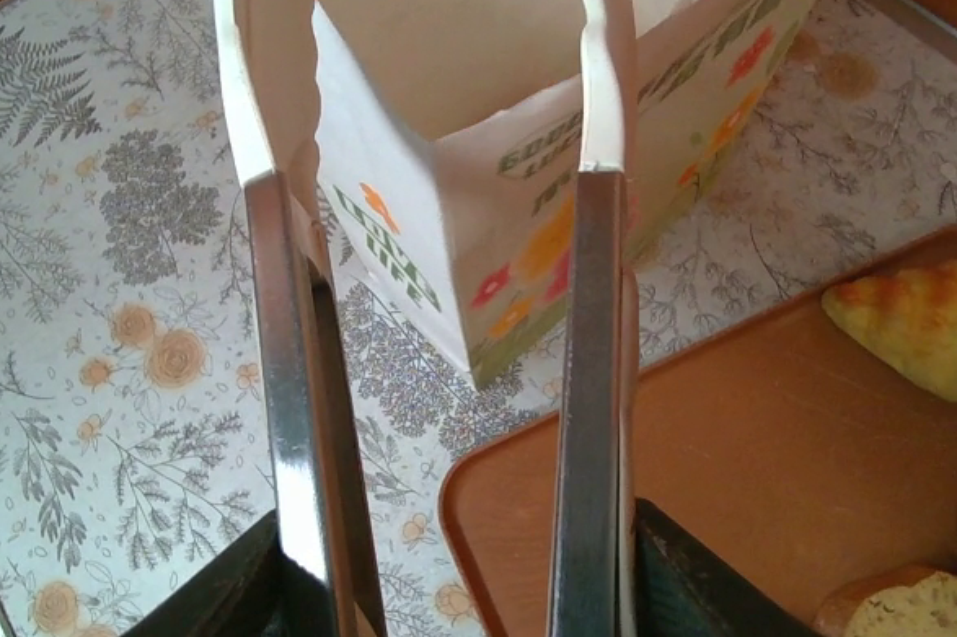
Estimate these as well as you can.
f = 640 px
In the gripper's forward direction, the gap from the tips to the croissant near (908,323) measures 9.1 in.
The separation between the fingertips and the board near (737,461) measures 12.2 in.
Horizontally, the croissant near (908,323) is offset from the gripper to the right.
